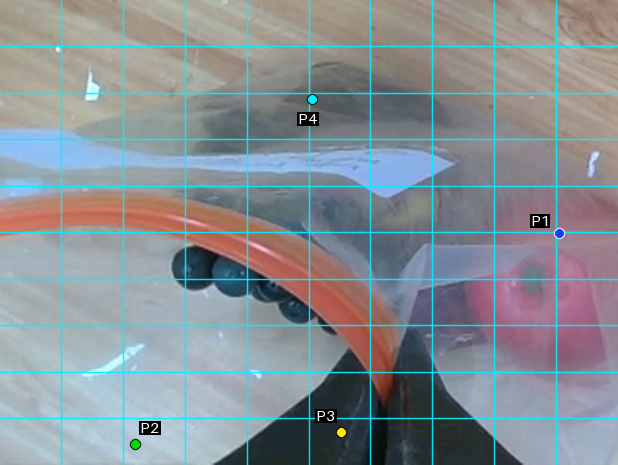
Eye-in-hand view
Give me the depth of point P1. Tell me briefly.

Close to 34 centimeters.

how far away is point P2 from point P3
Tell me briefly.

Close to 31 centimeters.

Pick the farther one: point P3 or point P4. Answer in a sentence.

Point P4 is further.

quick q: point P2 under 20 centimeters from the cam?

Nope

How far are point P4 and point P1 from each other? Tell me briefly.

About 14 centimeters, straight-line.

